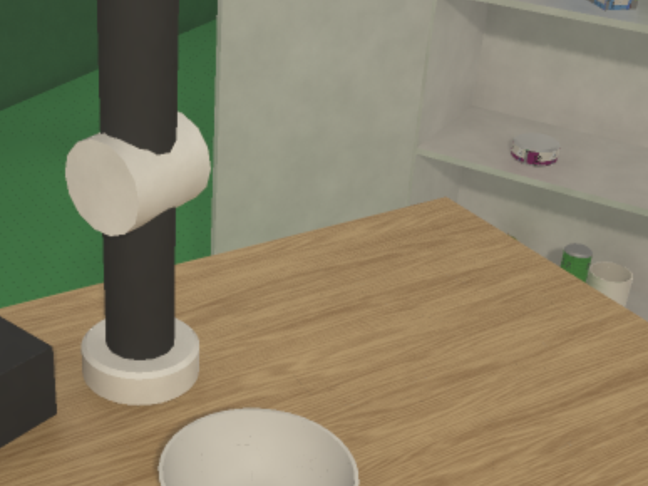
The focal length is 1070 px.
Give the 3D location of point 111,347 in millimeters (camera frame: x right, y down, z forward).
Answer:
(-182, 90, 898)

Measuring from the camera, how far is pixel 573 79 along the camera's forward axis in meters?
2.160

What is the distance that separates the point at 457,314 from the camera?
1.066 meters

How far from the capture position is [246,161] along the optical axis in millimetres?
1852

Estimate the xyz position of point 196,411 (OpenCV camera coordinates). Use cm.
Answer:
(-10.8, 14.3, 89.5)

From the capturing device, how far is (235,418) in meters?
0.819

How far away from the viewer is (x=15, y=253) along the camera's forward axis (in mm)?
2839

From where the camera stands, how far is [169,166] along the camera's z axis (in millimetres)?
814

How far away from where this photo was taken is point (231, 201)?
1.872 m

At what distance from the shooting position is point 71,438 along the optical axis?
849 mm

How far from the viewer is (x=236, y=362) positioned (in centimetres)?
96.2

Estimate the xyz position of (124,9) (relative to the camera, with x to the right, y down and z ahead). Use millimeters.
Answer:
(-141, -165, 748)
